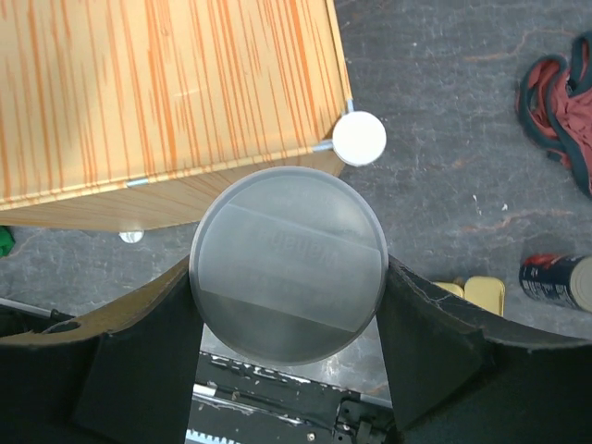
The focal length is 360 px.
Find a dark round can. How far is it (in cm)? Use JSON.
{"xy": [560, 282], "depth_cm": 44.5}
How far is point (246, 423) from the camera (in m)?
0.527
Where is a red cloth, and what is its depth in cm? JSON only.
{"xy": [560, 102], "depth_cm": 52.0}
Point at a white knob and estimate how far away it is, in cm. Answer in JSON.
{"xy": [359, 139], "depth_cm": 24.1}
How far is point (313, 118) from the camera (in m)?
0.264
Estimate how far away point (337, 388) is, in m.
0.530
